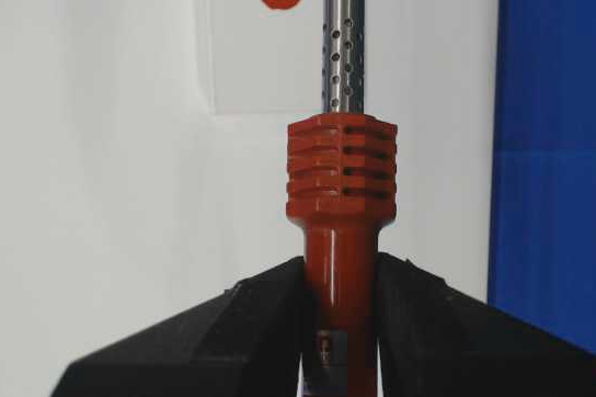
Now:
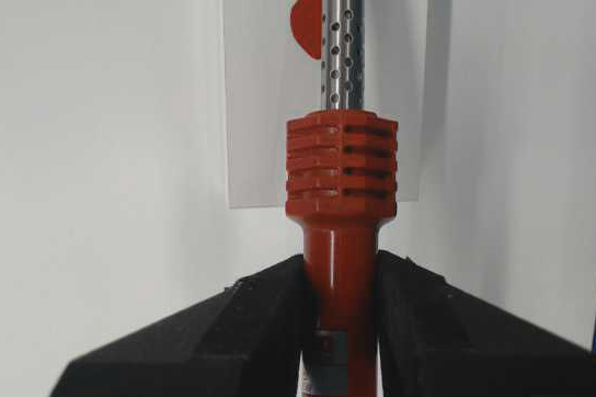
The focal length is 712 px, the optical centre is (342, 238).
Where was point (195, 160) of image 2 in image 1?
[189, 86]
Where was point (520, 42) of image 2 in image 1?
[418, 4]
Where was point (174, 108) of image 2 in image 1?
[174, 48]
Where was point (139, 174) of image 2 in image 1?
[149, 96]
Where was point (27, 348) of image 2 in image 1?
[67, 226]
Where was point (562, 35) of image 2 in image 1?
[448, 0]
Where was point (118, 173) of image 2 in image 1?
[135, 95]
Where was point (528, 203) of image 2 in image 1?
[432, 123]
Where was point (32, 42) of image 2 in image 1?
[76, 0]
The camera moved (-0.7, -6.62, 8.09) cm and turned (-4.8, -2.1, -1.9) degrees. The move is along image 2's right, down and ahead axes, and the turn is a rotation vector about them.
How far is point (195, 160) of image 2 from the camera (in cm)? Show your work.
Same point in image 1: (189, 86)
Lens distortion: small
Without the rotation = (189, 86) rotated by (4.8, 2.1, 1.9) degrees = (219, 19)
Shift in y = 19 - 160 = -141 px
Pixels from centre = 19 - 238 = -219 px
Depth = (focal length * move down - pixels from centre * move ahead) / shift = (712 * (-6.62) - (-219) * 8.09) / (-141) = (-4713.44 - (-1771.71)) / (-141) = -2941.73 / (-141) = 20.9 cm
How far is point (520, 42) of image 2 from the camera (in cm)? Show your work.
Same point in image 1: (418, 4)
Lens distortion: small
Without the rotation = (418, 4) rotated by (4.8, 2.1, 1.9) degrees = (456, -62)
Shift in y = -62 - 42 = -104 px
Pixels from centre = -62 - 238 = -300 px
Depth = (focal length * move down - pixels from centre * move ahead) / shift = (712 * (-6.62) - (-300) * 8.09) / (-104) = (-4713.44 - (-2427)) / (-104) = -2286.44 / (-104) = 22.0 cm
